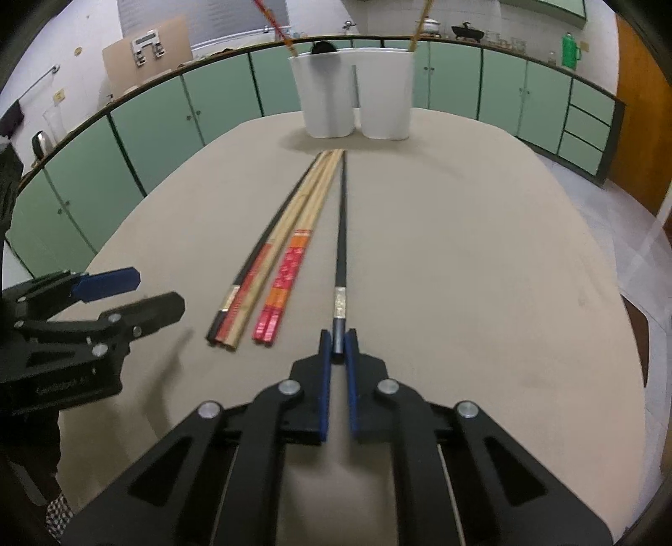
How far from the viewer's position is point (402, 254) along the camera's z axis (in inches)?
6.47

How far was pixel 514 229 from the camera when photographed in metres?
0.17

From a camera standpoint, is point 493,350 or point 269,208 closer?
point 493,350

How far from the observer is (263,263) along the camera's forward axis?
0.17m

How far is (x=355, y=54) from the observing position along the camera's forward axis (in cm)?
20.8

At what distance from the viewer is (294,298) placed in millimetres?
151

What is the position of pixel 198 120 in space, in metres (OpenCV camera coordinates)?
(-0.782, -0.867, 1.102)

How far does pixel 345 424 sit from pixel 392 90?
0.32 metres

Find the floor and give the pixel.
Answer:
[630,235]

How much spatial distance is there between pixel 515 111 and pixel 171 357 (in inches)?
90.66

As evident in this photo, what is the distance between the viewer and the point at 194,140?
115.6 cm

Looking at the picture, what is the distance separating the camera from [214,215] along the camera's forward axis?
223 mm

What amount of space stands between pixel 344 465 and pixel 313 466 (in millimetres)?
14

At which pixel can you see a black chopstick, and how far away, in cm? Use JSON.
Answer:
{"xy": [342, 235], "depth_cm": 17.6}

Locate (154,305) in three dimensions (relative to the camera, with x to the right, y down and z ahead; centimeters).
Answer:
(-9.2, 1.6, 10.6)

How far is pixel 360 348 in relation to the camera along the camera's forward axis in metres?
0.13

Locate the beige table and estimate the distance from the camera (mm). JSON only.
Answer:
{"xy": [483, 252], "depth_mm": 158}

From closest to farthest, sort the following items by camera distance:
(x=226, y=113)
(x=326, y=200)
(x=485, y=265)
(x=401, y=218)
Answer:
(x=485, y=265) → (x=401, y=218) → (x=326, y=200) → (x=226, y=113)

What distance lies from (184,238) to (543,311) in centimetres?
29.0

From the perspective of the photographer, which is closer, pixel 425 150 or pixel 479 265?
pixel 479 265
